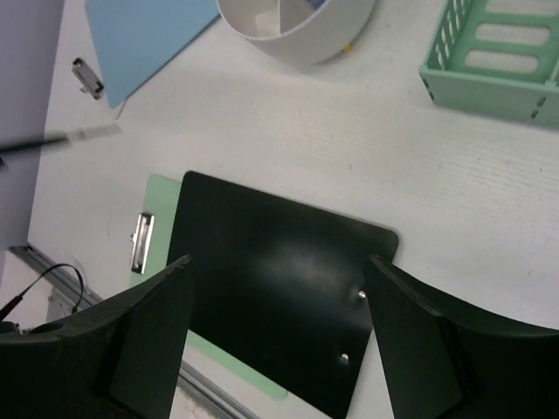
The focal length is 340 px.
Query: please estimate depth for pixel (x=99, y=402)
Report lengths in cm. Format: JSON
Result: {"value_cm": 7.1}
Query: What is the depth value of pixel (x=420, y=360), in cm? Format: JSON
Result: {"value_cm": 9.0}
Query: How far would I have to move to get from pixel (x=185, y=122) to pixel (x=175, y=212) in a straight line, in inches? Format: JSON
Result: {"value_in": 5.1}
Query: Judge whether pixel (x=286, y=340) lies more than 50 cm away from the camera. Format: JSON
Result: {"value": false}
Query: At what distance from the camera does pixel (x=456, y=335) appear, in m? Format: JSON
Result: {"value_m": 0.071}
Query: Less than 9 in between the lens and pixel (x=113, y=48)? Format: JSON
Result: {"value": false}
